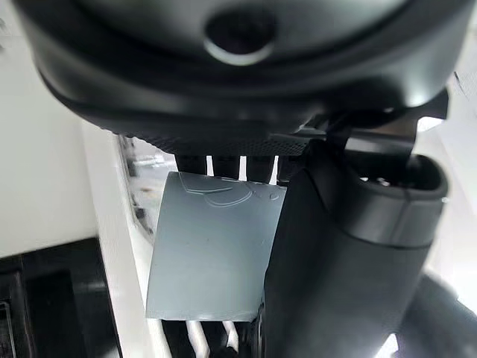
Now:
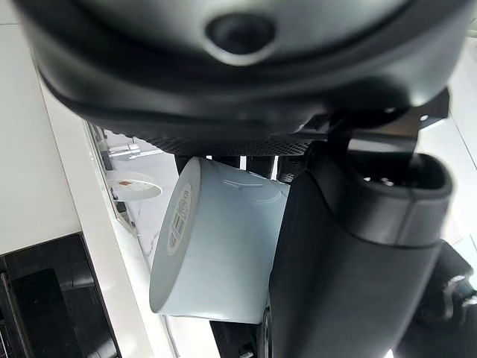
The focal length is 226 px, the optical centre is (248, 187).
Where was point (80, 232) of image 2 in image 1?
[97, 236]
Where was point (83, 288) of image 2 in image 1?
[97, 292]
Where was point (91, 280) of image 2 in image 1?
[104, 285]
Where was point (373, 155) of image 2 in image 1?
on the gripper
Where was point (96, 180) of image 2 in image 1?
[118, 187]
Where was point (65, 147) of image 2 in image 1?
[91, 152]
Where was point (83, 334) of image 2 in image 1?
[90, 340]
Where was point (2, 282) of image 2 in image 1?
[16, 280]
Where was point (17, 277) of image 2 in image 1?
[32, 277]
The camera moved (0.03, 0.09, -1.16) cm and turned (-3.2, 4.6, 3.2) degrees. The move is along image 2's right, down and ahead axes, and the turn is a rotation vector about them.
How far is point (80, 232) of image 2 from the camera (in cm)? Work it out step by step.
In image 1: (97, 236)
Lens distortion: small
With the camera's turn undone = (97, 236) rotated by (3.2, -4.6, -3.2) degrees = (74, 235)
Shift in x = 74 - 80 = -6 px, too small to triangulate
Depth ≈ 34.3 cm
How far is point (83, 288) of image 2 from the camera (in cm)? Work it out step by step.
In image 1: (97, 292)
Lens distortion: small
With the camera's turn undone = (97, 292) rotated by (3.2, -4.6, -3.2) degrees = (80, 292)
Shift in y = 292 - 288 = 4 px, too small to triangulate
Depth ≈ 33.7 cm
